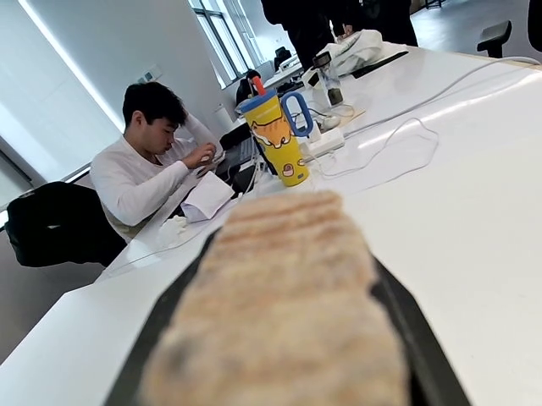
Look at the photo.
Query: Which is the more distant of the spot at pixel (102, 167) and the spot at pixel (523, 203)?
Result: spot at pixel (102, 167)
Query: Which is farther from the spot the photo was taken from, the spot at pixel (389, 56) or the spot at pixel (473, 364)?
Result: spot at pixel (389, 56)
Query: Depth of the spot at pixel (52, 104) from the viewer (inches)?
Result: 77.7
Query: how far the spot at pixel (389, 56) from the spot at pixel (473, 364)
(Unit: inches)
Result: 52.8
